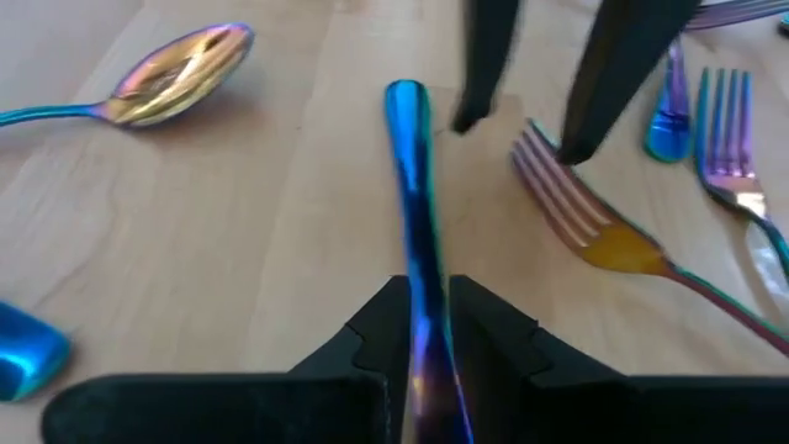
Suppose the shaft at pixel column 421, row 267 and the coppery spoon at pixel column 185, row 68 switched positions. On which side of the shaft at pixel column 421, row 267 would the coppery spoon at pixel column 185, row 68 then be, right or left?
right
Suppose the right side of the image were blacked out. Would the coppery spoon at pixel column 185, row 68 be hidden?
no
